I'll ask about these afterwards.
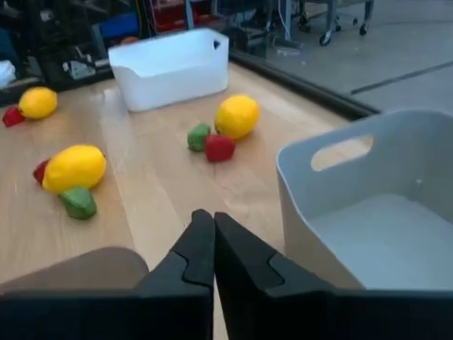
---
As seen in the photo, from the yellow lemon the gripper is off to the right.
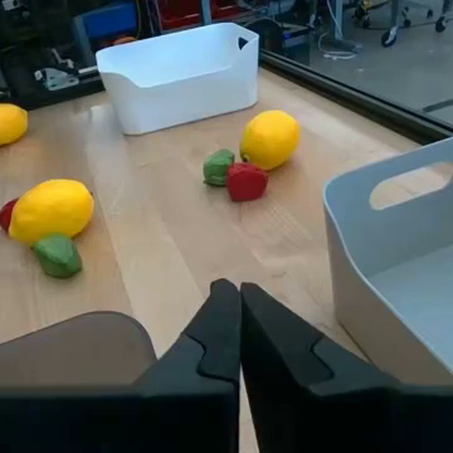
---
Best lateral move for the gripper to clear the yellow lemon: right.
